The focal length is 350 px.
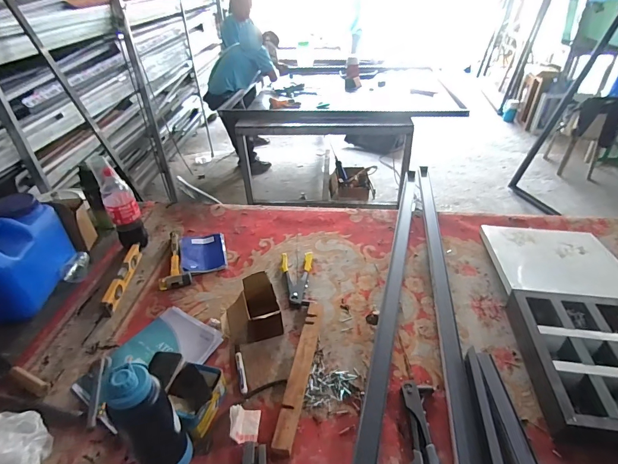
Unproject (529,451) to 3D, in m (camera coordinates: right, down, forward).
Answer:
(0.450, 0.446, 0.691)

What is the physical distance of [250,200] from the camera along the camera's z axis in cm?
267.3

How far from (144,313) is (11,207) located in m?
0.492

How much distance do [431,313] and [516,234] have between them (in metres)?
0.477

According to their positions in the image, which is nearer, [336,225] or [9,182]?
[336,225]

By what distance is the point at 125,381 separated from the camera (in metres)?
0.544

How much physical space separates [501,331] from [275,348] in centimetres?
63.3

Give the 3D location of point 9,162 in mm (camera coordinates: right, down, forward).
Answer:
(-1202, -278, 1470)

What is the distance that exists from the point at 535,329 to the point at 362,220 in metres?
0.697

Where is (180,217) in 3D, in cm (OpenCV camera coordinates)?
(-51.3, -5.6, 143.7)

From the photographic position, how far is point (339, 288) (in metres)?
1.097

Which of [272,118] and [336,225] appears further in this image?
[272,118]

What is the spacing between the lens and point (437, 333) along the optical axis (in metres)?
0.947

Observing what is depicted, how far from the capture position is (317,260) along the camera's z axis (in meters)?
1.195

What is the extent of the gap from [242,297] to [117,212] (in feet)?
1.725

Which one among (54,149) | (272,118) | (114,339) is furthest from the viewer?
(272,118)

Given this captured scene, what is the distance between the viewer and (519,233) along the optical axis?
1.214 meters

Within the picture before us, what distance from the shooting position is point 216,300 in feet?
3.472

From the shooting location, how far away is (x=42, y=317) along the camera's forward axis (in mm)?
1039

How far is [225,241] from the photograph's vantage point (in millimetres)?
1299

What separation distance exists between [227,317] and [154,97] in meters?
2.182

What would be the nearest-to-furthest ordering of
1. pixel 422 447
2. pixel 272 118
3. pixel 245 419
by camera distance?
pixel 422 447 < pixel 245 419 < pixel 272 118
